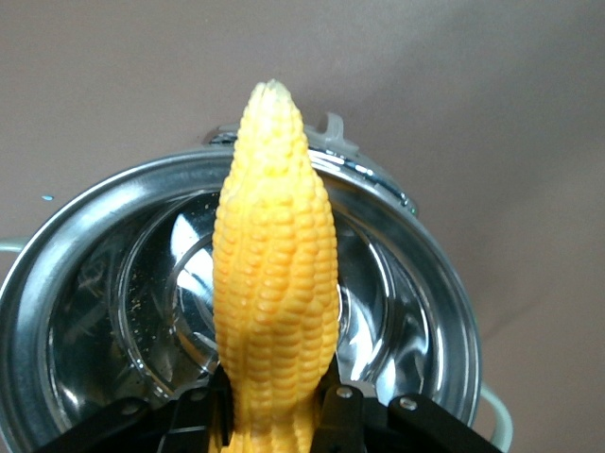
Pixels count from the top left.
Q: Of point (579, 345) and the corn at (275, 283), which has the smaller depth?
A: The closer one is the corn at (275, 283).
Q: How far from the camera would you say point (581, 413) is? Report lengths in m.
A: Estimated at 0.343m.
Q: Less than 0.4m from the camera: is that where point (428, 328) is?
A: Yep.
